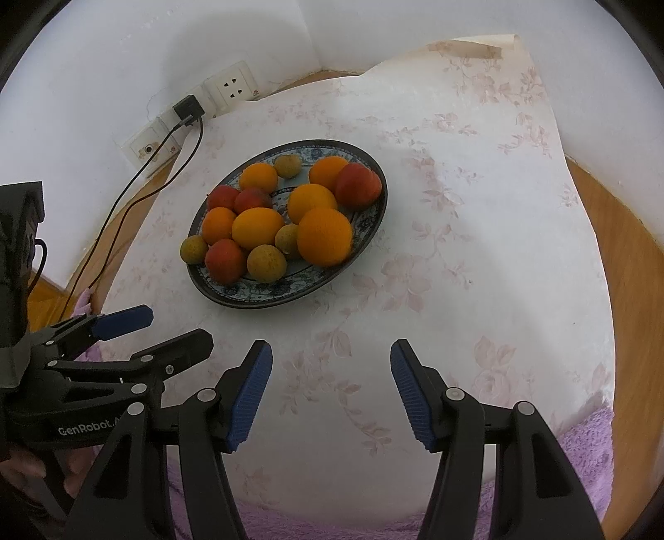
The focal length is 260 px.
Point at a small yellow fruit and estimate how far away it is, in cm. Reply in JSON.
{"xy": [266, 263], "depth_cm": 15.8}
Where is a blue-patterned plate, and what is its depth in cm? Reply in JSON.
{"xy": [303, 278], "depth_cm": 16.8}
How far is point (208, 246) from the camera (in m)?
0.19
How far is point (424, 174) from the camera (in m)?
0.20
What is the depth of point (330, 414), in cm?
13.1
